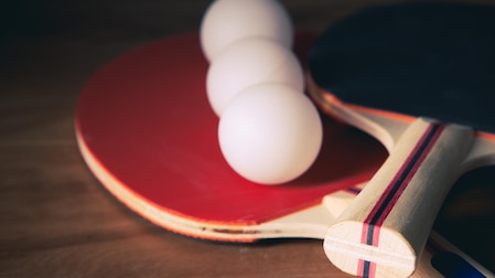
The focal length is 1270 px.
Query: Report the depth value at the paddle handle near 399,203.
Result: 446 mm
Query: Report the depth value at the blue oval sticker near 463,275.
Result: 451 mm
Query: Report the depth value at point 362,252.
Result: 432 mm
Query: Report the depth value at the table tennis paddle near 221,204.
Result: 492 mm
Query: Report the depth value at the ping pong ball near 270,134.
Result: 484 mm
